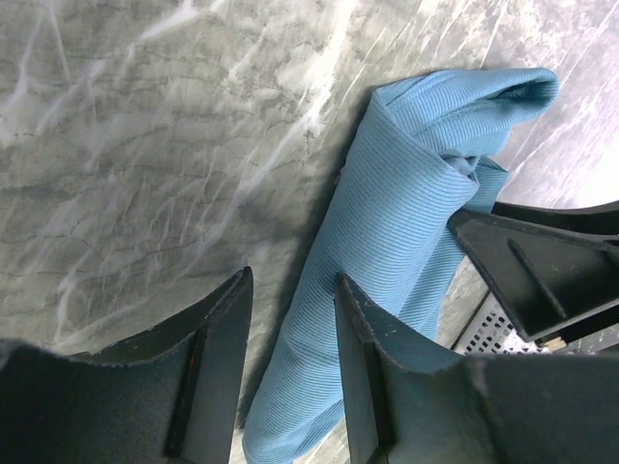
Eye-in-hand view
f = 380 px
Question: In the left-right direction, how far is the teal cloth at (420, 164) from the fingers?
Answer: From here, 4.7 cm right.

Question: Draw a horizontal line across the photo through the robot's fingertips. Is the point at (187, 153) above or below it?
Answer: In the photo, the point at (187, 153) is above the robot's fingertips.

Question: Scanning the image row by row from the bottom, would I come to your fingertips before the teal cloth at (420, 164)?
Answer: Yes.

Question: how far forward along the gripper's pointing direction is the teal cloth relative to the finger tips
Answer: About 2.8 cm along the axis.

